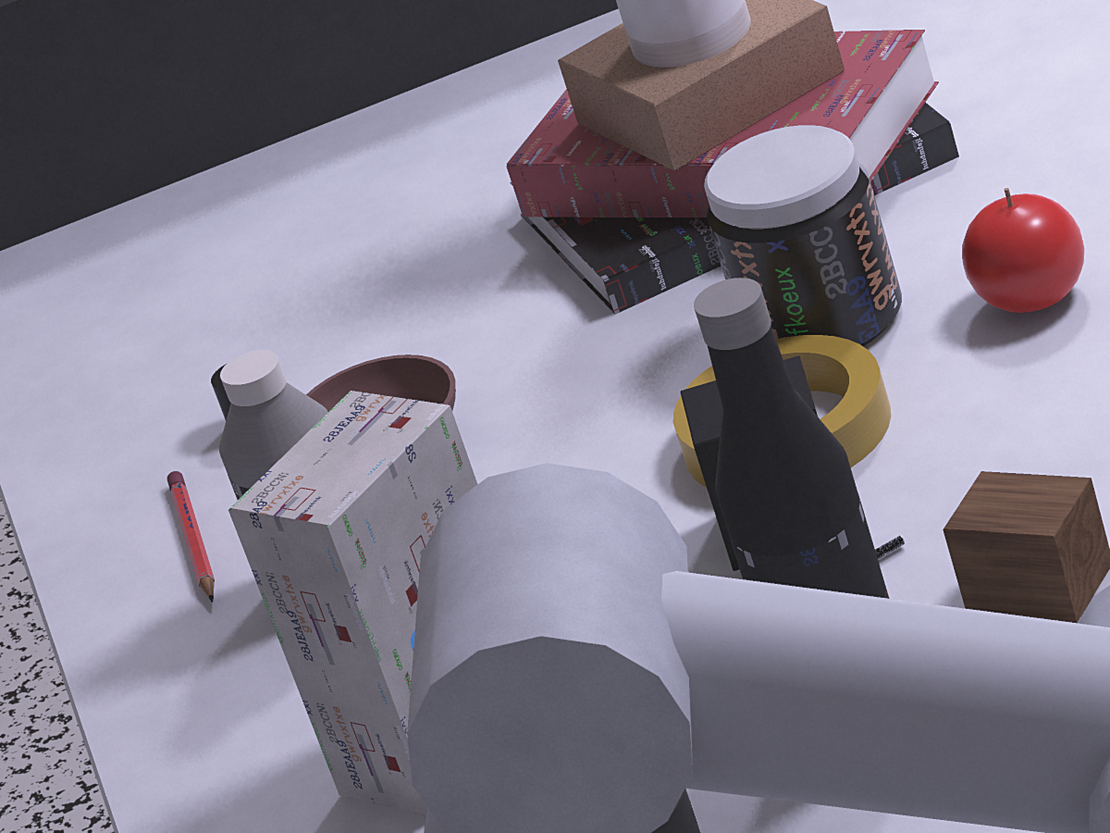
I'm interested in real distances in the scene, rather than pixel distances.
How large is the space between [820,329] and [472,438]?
0.196m

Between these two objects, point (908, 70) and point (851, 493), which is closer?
point (851, 493)

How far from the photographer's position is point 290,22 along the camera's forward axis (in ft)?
8.397

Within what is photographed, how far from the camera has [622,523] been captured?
150.3 centimetres

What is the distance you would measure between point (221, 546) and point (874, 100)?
0.429 meters

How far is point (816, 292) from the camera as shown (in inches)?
85.81

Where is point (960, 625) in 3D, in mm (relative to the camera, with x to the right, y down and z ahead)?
(143, 74, 1504)

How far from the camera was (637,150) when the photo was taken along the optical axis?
2.328 m

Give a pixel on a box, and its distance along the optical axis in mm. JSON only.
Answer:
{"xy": [706, 89], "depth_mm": 2295}

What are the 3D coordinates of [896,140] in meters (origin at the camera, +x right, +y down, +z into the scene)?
(0.187, -0.151, 2.332)

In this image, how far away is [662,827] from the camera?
1763 mm

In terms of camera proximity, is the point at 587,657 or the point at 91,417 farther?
the point at 91,417

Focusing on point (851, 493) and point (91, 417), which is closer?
point (851, 493)

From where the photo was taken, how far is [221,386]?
2.295 meters

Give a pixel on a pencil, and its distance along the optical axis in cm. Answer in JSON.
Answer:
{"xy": [191, 533], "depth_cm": 222.5}

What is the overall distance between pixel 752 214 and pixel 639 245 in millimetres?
163

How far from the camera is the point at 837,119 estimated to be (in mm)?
2299

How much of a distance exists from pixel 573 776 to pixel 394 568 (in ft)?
1.544

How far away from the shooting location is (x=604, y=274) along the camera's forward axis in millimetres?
2301
